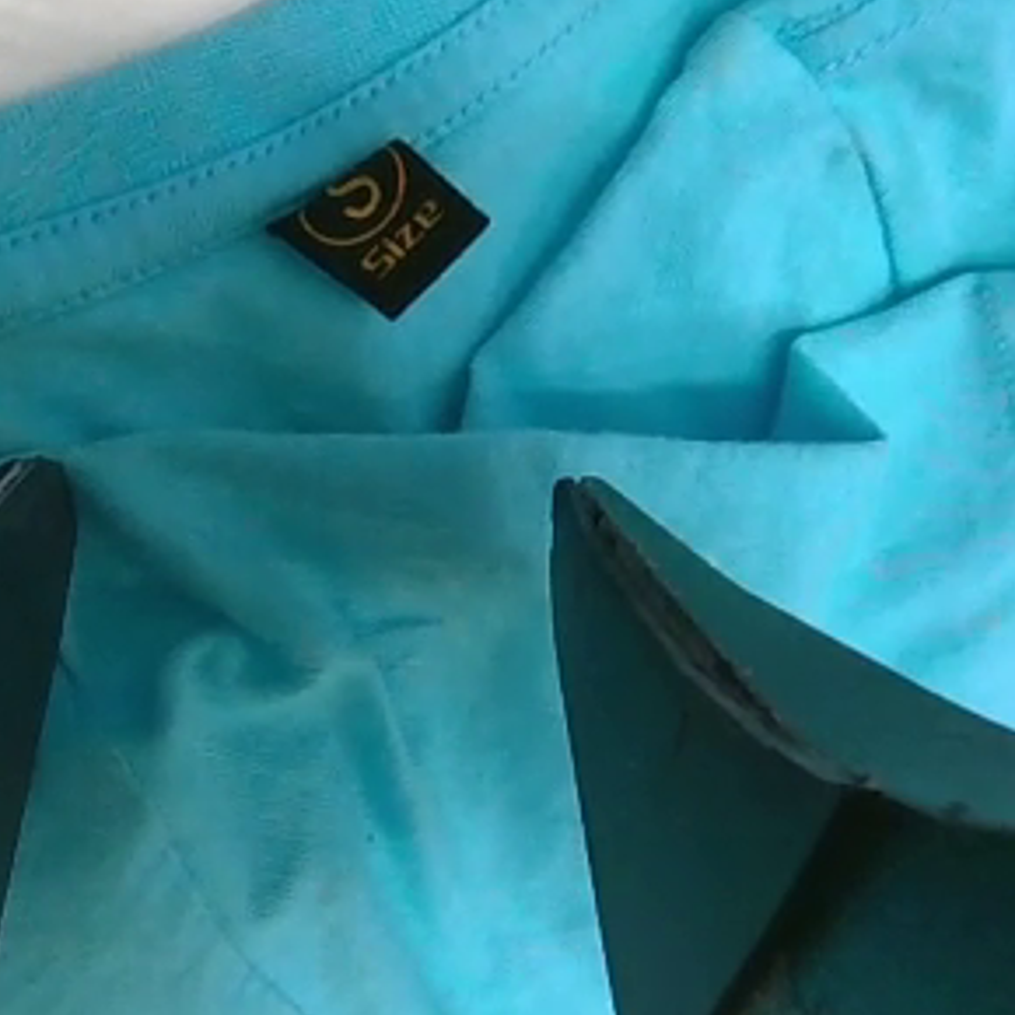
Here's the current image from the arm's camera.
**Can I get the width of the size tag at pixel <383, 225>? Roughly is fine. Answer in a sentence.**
Measured across, the size tag at pixel <383, 225> comes to 16mm.

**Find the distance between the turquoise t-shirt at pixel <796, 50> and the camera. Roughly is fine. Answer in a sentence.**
The depth at the turquoise t-shirt at pixel <796, 50> is 167mm.

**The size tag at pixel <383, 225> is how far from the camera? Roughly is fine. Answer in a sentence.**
In camera coordinates, the size tag at pixel <383, 225> has a depth of 154mm.

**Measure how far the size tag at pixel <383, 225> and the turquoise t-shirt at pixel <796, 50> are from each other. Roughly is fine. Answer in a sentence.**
As the crow flies, the size tag at pixel <383, 225> to the turquoise t-shirt at pixel <796, 50> is 57mm.

